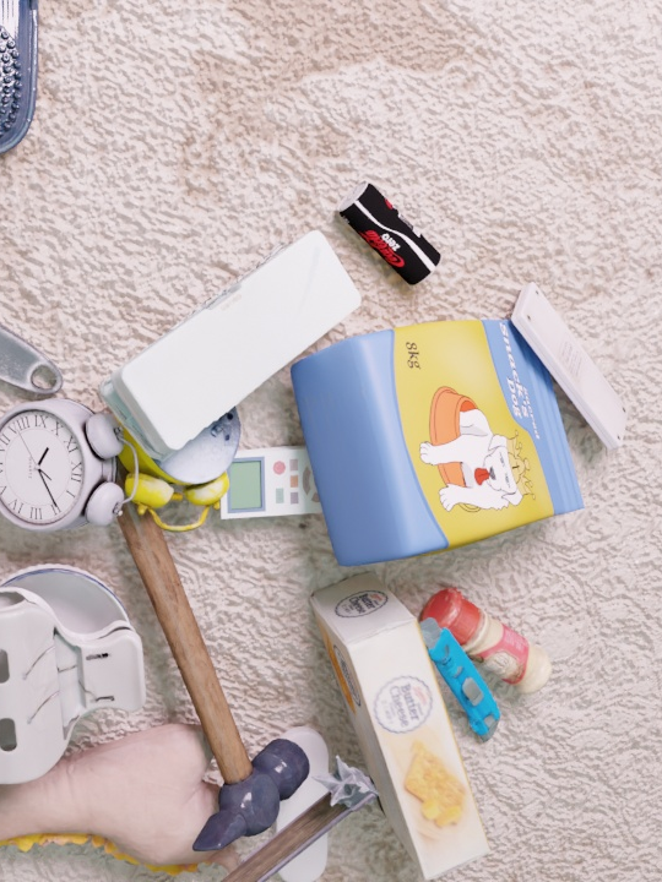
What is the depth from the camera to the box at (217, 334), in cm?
77.0
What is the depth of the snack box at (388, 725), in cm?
86.1
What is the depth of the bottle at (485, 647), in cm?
89.4
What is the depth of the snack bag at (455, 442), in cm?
81.1
